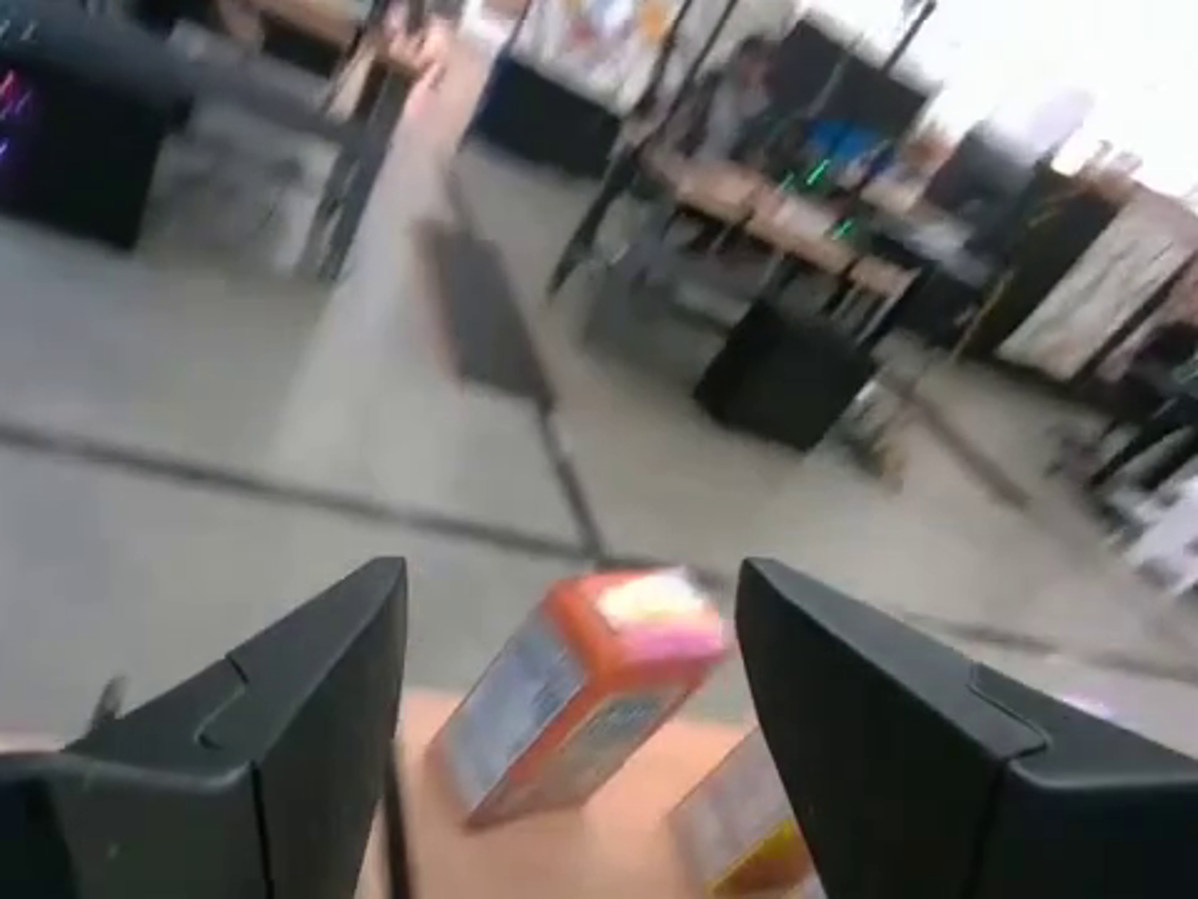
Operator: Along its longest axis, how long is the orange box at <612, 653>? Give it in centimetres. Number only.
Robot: 13.6
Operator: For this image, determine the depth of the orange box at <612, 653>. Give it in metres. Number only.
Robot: 0.287
